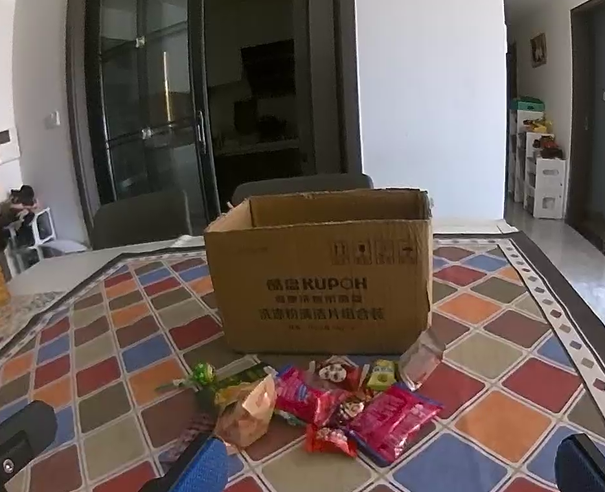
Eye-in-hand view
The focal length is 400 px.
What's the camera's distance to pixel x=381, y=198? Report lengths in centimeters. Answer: approximately 49.2 centimeters
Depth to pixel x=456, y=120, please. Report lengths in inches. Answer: approximately 58.0 inches
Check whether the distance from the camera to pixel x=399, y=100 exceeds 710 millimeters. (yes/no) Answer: yes
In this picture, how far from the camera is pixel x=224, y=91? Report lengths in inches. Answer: approximately 145.0 inches
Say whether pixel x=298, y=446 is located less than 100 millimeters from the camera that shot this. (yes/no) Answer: no
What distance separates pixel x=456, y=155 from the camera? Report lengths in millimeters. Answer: approximately 1517 millimeters
